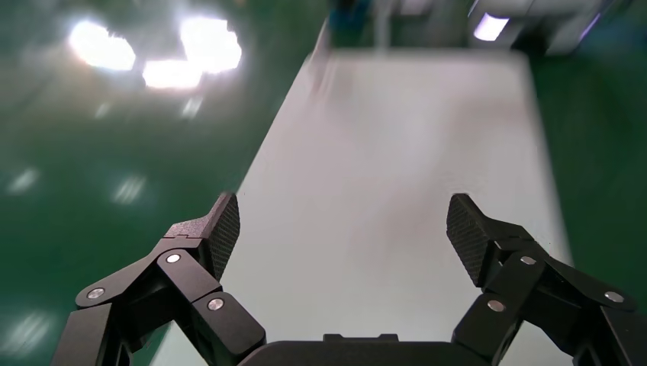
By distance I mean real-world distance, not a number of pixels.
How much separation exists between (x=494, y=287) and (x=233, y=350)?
0.227 ft

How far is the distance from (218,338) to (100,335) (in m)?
0.028

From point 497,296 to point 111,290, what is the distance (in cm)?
10.6

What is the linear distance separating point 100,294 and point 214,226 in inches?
1.70

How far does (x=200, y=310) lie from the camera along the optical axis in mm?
83

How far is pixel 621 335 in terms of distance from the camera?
77 millimetres

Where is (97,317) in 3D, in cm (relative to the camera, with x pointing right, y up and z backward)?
(-5.6, -3.2, -8.1)

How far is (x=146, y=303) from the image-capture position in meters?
0.097

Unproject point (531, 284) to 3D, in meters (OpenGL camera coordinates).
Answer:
(0.058, -0.027, -0.092)

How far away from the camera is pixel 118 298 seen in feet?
0.298

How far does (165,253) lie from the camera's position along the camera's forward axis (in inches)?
4.27

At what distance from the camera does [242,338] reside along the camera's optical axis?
0.075 metres

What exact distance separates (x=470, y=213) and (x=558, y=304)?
0.153 feet

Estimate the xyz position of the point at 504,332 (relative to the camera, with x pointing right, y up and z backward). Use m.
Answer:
(0.041, -0.033, -0.075)

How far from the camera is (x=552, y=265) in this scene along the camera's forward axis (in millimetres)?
104

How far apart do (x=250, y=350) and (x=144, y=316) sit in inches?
1.78

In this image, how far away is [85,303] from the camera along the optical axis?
87mm

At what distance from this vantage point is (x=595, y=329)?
0.288 feet
